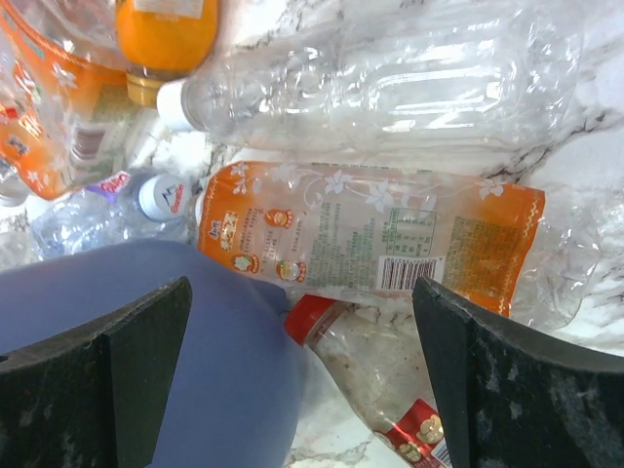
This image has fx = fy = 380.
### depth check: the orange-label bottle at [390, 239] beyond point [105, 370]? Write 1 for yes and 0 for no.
1

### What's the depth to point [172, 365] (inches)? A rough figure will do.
5 in

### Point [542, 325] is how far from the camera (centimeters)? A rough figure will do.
21 cm

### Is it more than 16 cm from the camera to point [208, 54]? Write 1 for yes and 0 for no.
1

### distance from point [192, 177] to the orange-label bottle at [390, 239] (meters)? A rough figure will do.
0.17 m

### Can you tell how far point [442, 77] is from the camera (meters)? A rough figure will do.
0.20 m

